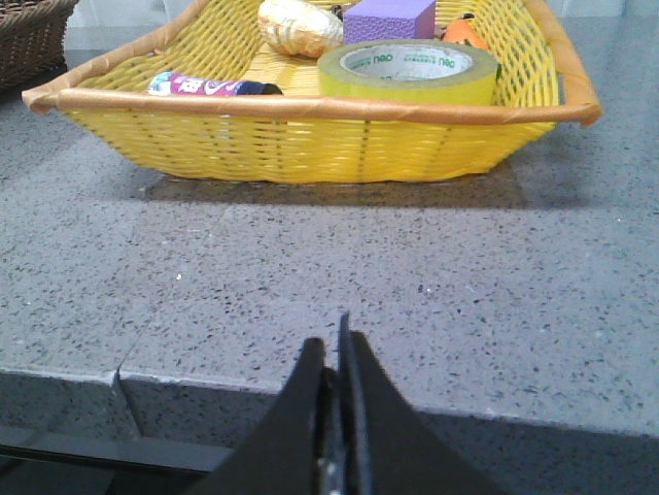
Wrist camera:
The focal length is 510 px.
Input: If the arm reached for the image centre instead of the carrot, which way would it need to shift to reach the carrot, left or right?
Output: Right
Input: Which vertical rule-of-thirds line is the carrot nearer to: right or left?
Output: Right
